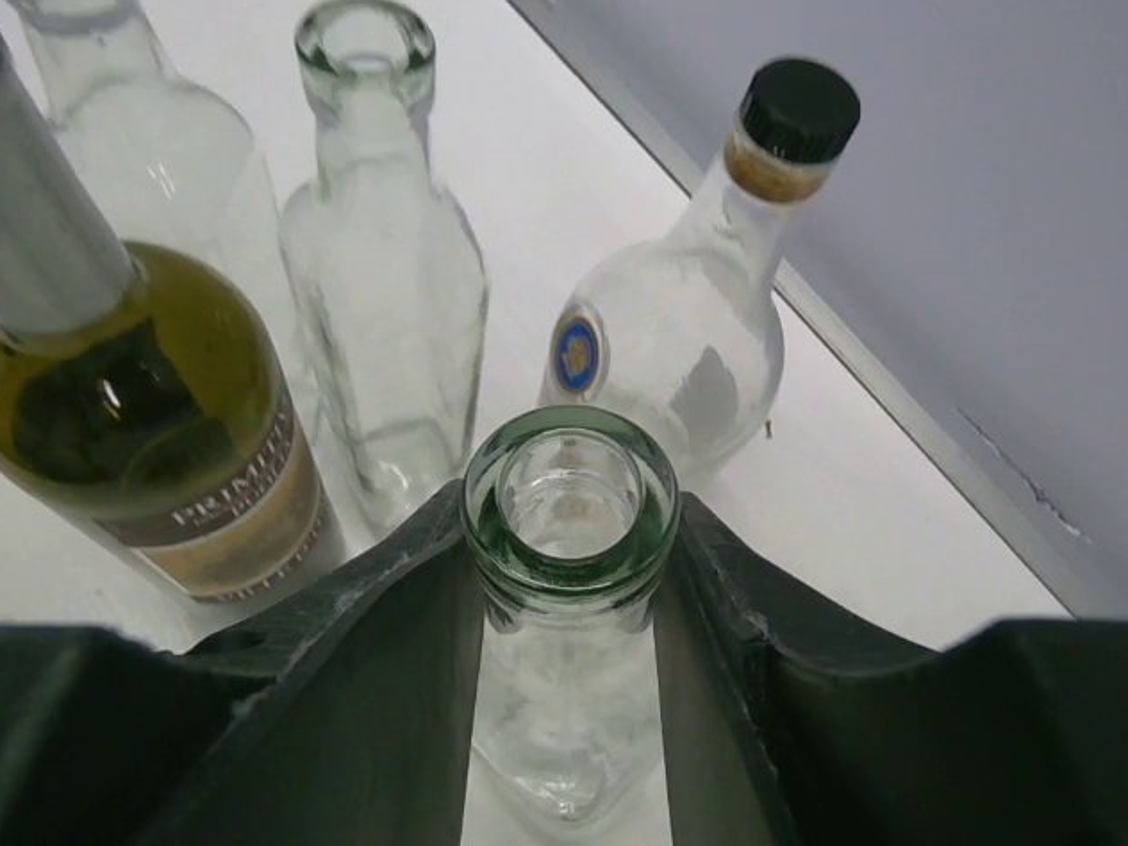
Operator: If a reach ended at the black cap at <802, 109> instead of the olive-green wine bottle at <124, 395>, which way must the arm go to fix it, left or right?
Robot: left
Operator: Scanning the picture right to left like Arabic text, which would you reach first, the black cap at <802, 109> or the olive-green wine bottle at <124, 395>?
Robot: the black cap
